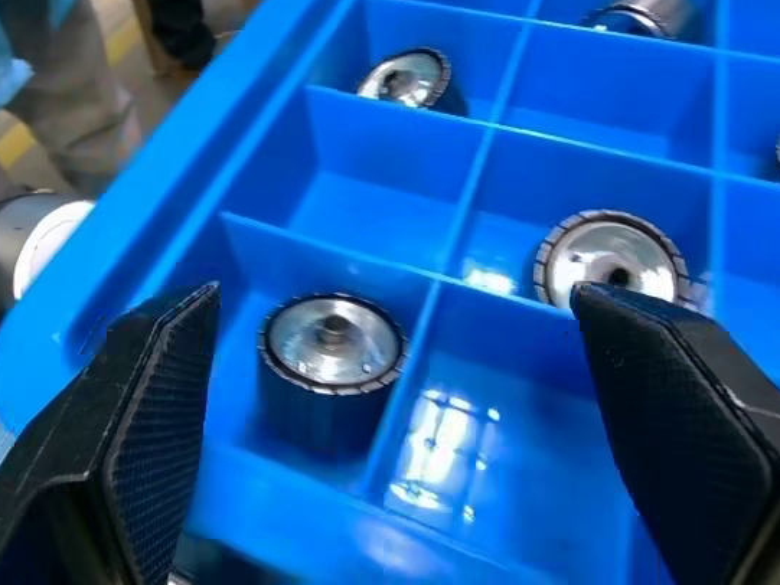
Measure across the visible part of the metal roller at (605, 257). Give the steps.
Real span ~ 3.3 cm
Edges: (536, 261), (680, 254)
Apparent span = sqrt((680 - 536)**2 + (261 - 254)**2) = 144 px
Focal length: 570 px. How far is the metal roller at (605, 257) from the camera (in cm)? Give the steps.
Distance = focal length * real span / apparent span = 570 * 3.3 / 144 = 13.1 cm
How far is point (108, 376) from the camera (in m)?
0.071
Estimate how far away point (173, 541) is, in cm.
7.3
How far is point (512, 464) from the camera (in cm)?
13.2
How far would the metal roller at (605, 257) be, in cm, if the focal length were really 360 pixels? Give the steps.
Distance = focal length * real span / apparent span = 360 * 3.3 / 144 = 8.2 cm
